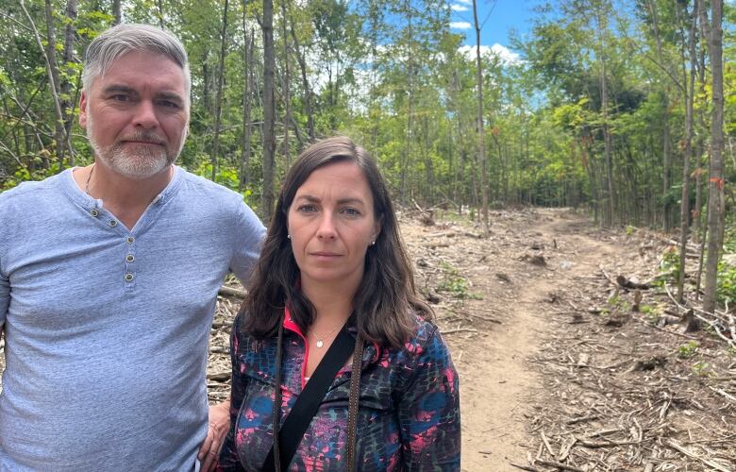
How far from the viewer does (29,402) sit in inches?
58.0

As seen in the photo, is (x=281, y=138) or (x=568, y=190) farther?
(x=568, y=190)

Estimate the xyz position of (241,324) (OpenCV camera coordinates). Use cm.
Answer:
(-41, 29, 161)

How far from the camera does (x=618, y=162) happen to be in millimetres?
21328

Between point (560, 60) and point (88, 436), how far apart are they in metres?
22.4

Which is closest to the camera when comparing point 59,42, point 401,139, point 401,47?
point 59,42

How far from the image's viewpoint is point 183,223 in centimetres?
170

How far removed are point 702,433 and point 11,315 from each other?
423 cm

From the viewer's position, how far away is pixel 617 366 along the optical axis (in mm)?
5023

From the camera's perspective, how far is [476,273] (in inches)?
359

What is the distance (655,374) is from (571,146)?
24.9m

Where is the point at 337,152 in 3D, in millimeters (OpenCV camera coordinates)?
(-92, -250, 1485)

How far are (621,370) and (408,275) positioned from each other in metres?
4.24

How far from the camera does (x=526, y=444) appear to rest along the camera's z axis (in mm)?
3672

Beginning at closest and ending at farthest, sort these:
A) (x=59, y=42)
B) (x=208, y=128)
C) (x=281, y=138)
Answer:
(x=59, y=42), (x=281, y=138), (x=208, y=128)

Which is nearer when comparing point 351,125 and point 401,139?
point 351,125

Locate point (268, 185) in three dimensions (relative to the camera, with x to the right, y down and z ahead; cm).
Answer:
(-84, -43, 421)

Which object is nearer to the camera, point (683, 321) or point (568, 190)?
point (683, 321)

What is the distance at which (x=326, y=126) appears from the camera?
49.7ft

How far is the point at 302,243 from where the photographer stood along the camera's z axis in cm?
147

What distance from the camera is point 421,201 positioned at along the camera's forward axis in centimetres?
2170

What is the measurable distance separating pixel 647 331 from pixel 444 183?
23799 millimetres

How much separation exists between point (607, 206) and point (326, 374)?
76.6 ft
